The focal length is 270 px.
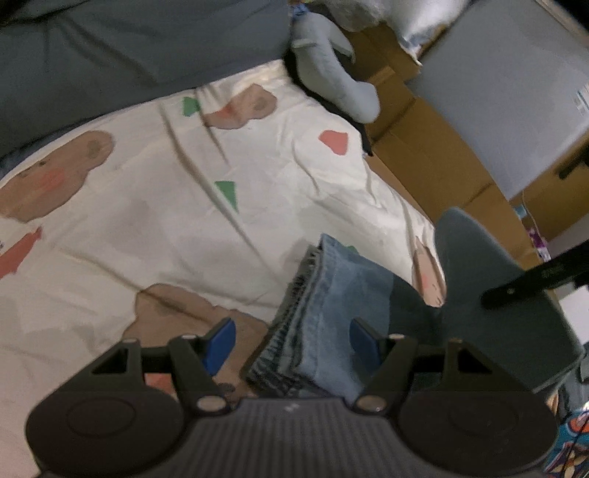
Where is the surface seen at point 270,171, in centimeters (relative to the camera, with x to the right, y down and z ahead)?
(-3.1, -11.0, 34.8)

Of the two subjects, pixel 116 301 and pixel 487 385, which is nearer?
pixel 487 385

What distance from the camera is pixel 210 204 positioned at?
27.0 centimetres

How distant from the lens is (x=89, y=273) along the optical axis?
6.91 inches

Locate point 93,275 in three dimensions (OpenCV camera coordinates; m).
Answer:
(-0.162, 0.016, 0.177)

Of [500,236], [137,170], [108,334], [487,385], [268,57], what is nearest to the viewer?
[487,385]

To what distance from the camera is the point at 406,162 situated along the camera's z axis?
0.614 metres

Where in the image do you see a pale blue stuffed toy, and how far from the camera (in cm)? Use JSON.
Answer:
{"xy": [331, 81], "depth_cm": 42.8}

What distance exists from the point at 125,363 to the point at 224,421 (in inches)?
1.84

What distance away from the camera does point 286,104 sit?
0.426 metres

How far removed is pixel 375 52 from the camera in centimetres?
46.8

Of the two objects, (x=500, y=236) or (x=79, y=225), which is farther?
(x=500, y=236)

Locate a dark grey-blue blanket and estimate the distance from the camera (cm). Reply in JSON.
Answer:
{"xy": [129, 55], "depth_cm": 23.7}

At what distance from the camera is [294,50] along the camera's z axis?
41.4 cm

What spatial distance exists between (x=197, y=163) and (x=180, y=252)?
0.368 ft

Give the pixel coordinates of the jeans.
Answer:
(324, 305)

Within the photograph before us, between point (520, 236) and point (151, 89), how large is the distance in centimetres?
88.9

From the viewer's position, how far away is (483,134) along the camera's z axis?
530mm

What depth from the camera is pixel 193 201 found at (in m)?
0.259

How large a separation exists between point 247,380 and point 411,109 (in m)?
0.613
